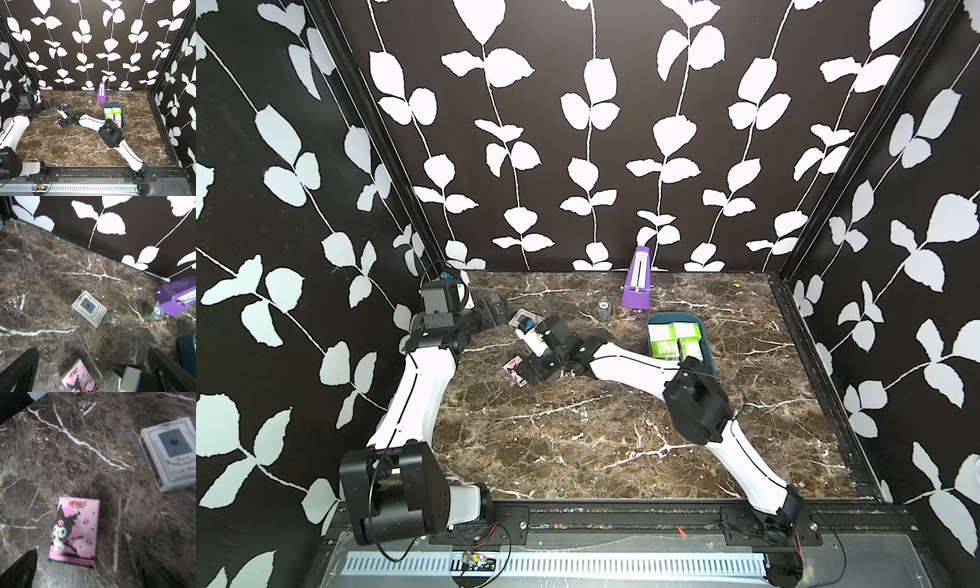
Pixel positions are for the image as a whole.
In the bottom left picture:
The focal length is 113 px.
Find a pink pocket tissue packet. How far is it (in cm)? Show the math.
Pixel: (76, 531)
Opposite edges: (53, 528), (96, 534)
Size in the image = √((96 − 53)² + (534 − 528)²) = 43 px
Physical size ≈ 5.2 cm
Distance from the camera = focal length × physical size / size in the image = 113 × 5.2 / 43 = 13.7 cm
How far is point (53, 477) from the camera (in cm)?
19.5
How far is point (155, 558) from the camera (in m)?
0.131
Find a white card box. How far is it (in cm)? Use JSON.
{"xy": [180, 453], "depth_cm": 14.5}
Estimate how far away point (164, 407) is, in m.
0.199
